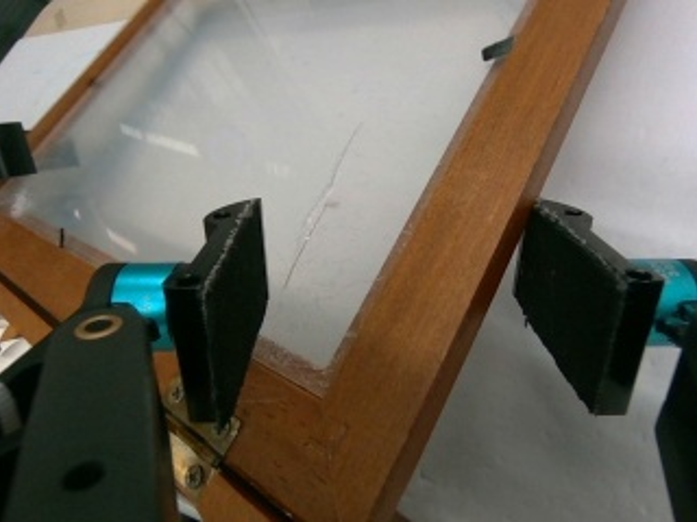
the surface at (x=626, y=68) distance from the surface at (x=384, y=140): 7.3 cm
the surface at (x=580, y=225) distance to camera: 8.3 cm
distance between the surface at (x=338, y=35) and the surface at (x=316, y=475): 18.0 cm
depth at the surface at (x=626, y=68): 13.2 cm
